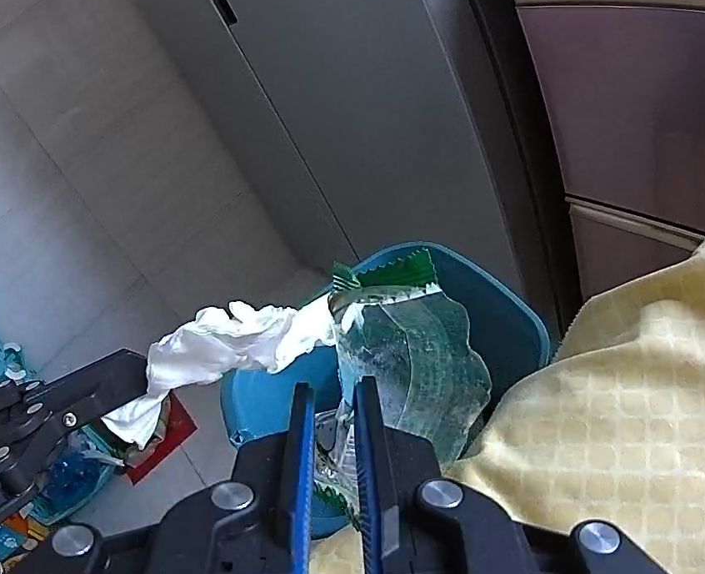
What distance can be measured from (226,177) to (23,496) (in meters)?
1.352

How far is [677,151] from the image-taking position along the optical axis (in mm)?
493

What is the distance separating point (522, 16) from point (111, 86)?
40.91 inches

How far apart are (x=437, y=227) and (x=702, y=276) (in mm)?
677

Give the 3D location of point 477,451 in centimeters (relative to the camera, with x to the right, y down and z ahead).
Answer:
(5.0, 6.5, 19.2)

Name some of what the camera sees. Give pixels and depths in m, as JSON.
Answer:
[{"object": "bin", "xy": [510, 321], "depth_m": 0.314}]

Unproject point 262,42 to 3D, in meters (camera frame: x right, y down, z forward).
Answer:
(-0.156, -0.432, 0.824)

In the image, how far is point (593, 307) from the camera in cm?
23.4

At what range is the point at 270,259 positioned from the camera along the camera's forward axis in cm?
157.0

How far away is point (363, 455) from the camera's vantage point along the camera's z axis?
92 mm

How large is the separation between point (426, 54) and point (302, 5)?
22.5 centimetres

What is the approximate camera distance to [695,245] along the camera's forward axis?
21.78 inches

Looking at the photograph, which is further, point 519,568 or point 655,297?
point 655,297

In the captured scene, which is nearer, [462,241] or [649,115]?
[649,115]

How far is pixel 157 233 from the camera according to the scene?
134.5 cm

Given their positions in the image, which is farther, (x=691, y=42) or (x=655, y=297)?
(x=691, y=42)

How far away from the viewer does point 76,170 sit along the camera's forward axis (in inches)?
45.69

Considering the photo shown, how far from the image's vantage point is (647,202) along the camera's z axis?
58.3 cm
